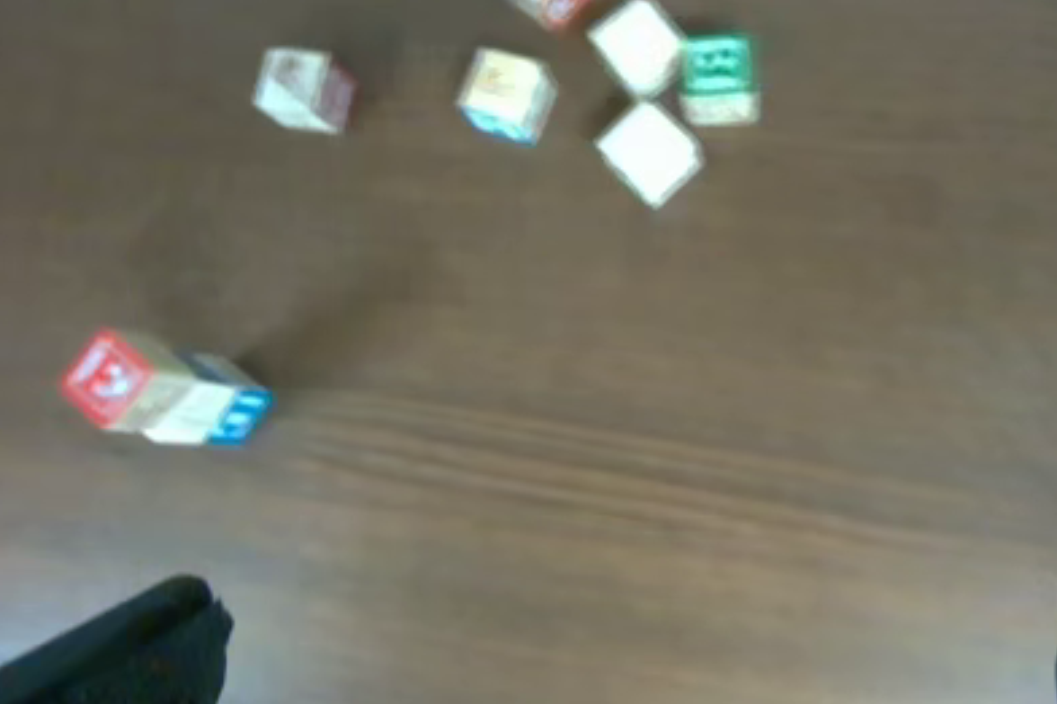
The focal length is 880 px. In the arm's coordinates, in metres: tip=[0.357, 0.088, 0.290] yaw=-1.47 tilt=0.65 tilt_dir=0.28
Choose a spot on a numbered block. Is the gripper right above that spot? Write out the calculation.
Numbered block: pixel (306, 90)
Spot straight below the gripper: (729, 527)
Offset right in the picture ≈ -0.201 m
Offset up in the picture ≈ 0.204 m
Picture right, in the arm's axes = (cos(yaw), sin(yaw)) = (cos(-1.47), sin(-1.47)) = (0.101, -0.995)
Picture up, in the arm's axes = (-sin(yaw), cos(yaw)) = (0.995, 0.101)
Move = offset right · picture right + offset up · picture up = -0.201 · (0.101, -0.995) + 0.204 · (0.995, 0.101) = (0.183, 0.221) m
Target = tip + move = (0.357, 0.088) + (0.183, 0.221) = (0.540, 0.309) m
Distance to move = √(0.183² + 0.221²) = 0.287 m
Lined up (within 0.02 m)? 0.287 ≥ 0.02, so no
